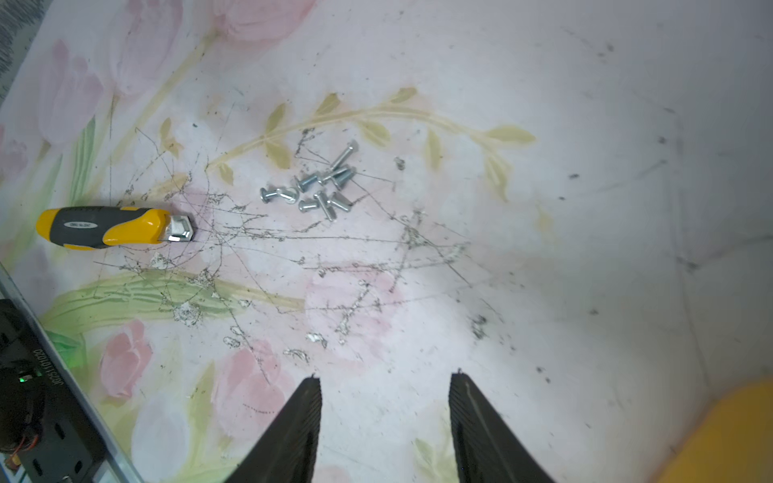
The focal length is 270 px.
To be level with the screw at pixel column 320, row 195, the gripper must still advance 12.4 centimeters.
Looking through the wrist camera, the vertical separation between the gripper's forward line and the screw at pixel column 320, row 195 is 2.5 centimeters up.
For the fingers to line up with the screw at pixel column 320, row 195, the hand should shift 4.6 centimeters to the left.
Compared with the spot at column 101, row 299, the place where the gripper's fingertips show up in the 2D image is lower.
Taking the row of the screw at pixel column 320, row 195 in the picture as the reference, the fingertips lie below it.
